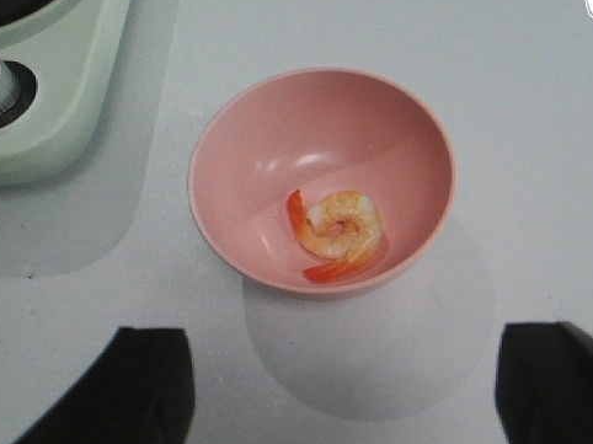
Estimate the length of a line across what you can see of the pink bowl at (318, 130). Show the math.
Actual span: about 13.2 cm
Edge pixels: (188, 183), (453, 183)
Apparent span = 453 - 188 = 265 px
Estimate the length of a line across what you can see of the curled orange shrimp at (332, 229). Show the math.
Actual span: about 4.8 cm
Edge pixels: (297, 239), (379, 218)
Apparent span = sqrt((379 - 297)^2 + (239 - 218)^2) = 85 px
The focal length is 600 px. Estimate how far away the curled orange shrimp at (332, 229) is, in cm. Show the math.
Depth = focal length * actual span / apparent span = 600 * 4.8 / 85 = 33.9 cm
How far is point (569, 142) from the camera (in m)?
0.382
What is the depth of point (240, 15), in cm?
45.0
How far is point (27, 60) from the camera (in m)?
0.351
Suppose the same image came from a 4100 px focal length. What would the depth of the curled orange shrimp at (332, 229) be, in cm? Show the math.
Depth = focal length * actual span / apparent span = 4100 * 4.8 / 85 = 231.5 cm
